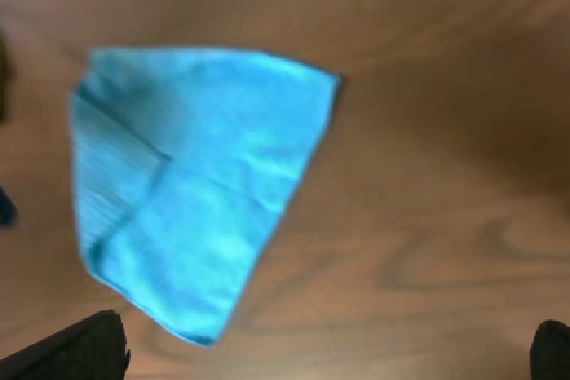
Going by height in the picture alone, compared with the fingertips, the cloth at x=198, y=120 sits higher.
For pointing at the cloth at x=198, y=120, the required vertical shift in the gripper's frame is down.
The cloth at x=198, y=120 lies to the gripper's left.
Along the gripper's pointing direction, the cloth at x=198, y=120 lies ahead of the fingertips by 14.8 inches.
